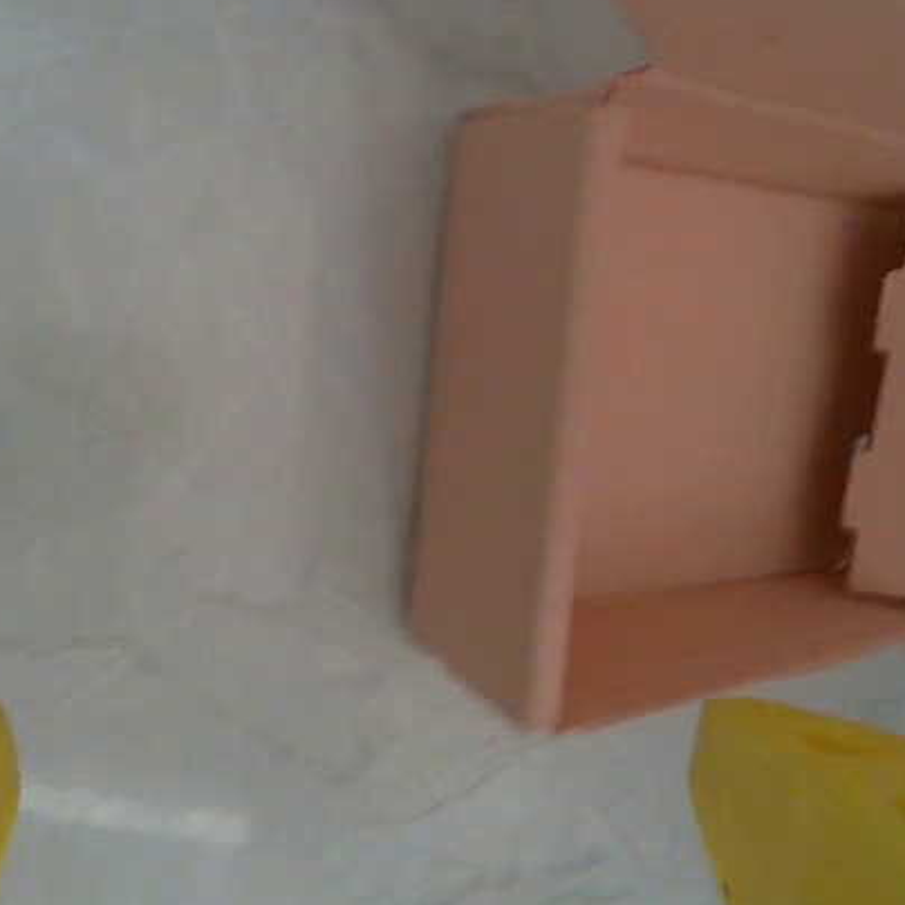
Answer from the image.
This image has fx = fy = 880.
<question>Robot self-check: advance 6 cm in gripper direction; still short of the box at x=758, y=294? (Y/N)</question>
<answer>Y</answer>
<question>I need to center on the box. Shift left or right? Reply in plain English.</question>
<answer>Hmm, right.</answer>
